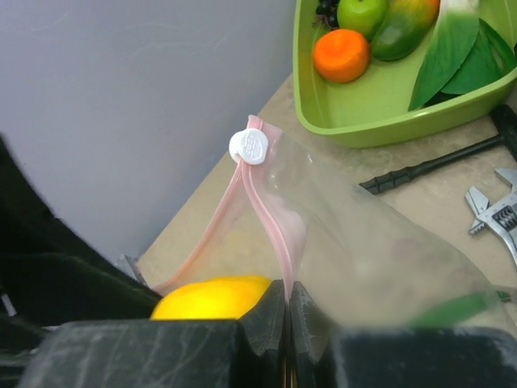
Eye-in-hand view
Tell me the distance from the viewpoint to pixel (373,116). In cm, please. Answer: 48.1 centimetres.
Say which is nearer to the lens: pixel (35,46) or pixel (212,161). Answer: Pixel (35,46).
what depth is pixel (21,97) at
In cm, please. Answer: 45.8 centimetres.
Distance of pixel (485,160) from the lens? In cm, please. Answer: 37.6 centimetres.
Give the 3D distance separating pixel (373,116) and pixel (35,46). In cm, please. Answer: 43.1 centimetres.
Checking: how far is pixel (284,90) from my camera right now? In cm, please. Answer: 61.0 centimetres.
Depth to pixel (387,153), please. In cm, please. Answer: 45.0 centimetres.
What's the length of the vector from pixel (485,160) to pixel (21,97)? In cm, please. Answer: 56.1 centimetres.
